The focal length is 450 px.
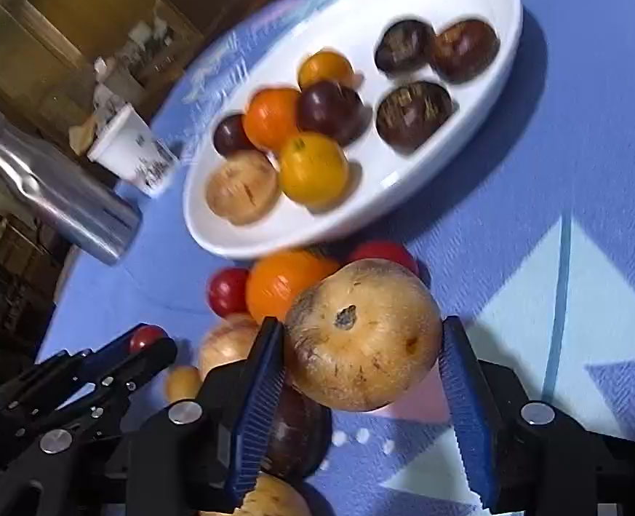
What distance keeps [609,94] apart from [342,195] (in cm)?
14.4

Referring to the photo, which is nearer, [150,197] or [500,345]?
[500,345]

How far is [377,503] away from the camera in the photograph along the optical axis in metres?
0.151

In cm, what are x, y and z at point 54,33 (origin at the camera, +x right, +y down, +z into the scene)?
(-101.9, -80.3, 132.1)

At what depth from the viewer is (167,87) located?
114.1cm

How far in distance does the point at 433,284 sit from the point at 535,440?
0.118m

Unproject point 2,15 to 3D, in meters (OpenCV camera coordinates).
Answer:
(-1.234, -0.860, 1.200)

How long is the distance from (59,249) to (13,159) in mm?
1963

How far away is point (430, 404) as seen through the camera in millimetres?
158

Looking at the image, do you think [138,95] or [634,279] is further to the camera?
[138,95]

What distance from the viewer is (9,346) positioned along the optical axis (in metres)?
2.801

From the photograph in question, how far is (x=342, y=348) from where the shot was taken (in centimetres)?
11.2

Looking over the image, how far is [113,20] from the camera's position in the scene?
1330 mm

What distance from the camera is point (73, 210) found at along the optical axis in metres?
0.402

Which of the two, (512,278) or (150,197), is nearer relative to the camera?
(512,278)

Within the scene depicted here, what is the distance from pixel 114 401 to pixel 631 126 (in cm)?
27.7

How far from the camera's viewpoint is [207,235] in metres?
0.263
